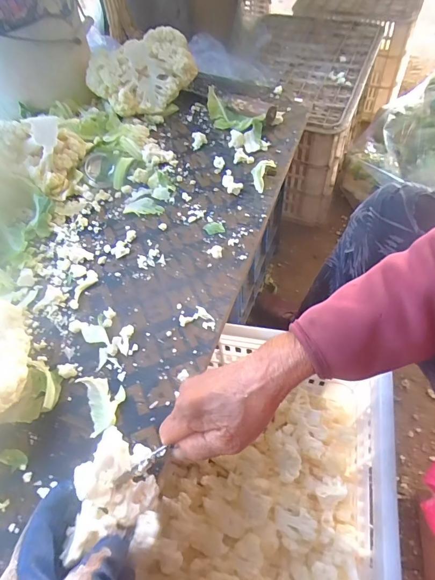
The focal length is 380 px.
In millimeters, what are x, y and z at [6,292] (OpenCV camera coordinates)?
(-252, 4, 450)

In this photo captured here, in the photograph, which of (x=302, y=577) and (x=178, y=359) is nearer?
(x=178, y=359)

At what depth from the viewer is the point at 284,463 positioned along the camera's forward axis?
51.3 centimetres

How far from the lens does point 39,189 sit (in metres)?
0.513

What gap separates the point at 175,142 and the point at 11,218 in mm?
275

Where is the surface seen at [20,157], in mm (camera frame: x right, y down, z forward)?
(-267, -179, 510)

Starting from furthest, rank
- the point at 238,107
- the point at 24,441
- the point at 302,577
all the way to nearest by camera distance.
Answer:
the point at 238,107 → the point at 302,577 → the point at 24,441

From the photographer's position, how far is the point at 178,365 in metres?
0.402

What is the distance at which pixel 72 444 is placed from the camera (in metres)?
0.360

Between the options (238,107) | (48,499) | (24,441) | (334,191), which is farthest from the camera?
(334,191)

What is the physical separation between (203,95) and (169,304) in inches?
16.47

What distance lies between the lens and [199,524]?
484mm

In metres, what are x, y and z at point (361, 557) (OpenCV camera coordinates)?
(0.163, 0.304, 0.427)

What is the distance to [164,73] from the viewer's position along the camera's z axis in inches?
24.18

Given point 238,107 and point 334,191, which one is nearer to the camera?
point 238,107

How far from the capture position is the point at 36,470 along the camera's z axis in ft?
1.141

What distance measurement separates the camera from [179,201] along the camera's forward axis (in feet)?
1.768

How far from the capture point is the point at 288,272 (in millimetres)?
883

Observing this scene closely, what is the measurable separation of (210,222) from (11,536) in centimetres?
39.4

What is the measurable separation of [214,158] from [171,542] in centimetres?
53.4

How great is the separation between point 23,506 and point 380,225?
0.430 metres

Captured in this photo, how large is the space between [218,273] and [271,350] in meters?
0.182
